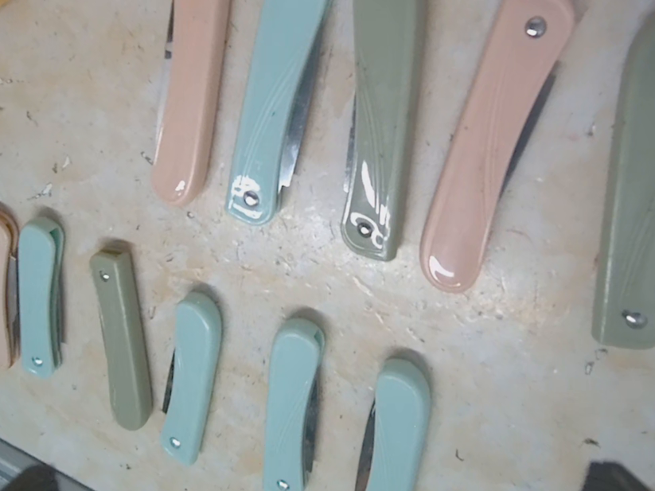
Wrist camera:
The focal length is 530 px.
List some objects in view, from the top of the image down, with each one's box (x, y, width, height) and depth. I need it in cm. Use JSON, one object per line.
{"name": "light blue folding knife", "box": [18, 216, 46, 161], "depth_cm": 27.0}
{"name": "light blue folding knife", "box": [161, 290, 61, 176], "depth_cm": 26.0}

